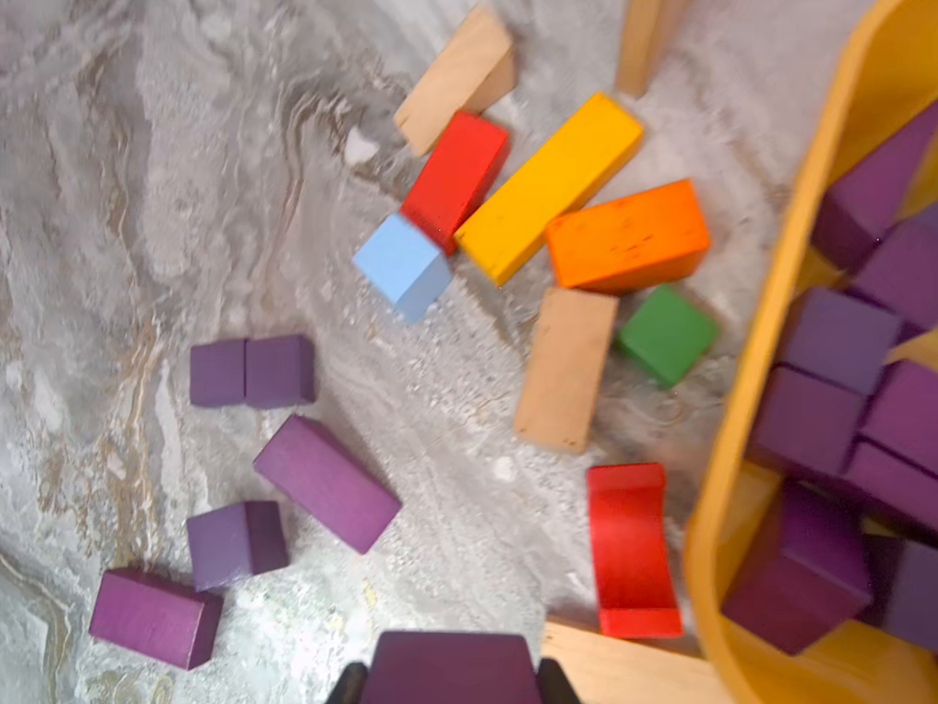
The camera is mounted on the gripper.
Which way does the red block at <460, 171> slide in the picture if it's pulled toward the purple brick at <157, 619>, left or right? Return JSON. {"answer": "left"}
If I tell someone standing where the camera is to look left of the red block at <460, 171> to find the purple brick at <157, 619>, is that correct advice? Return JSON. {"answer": "yes"}
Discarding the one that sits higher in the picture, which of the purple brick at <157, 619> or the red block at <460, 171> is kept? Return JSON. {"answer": "the purple brick"}
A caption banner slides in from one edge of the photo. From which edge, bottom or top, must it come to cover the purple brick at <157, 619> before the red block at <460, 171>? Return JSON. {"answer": "bottom"}
